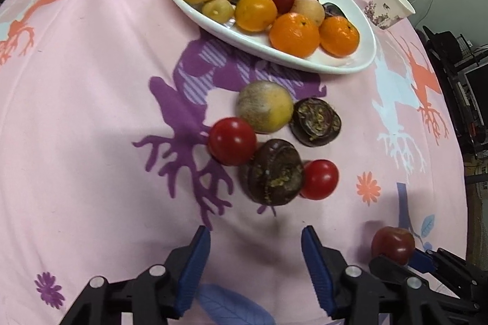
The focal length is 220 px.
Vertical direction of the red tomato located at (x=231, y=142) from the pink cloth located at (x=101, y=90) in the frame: down
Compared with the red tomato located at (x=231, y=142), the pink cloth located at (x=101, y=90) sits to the left in the photo.
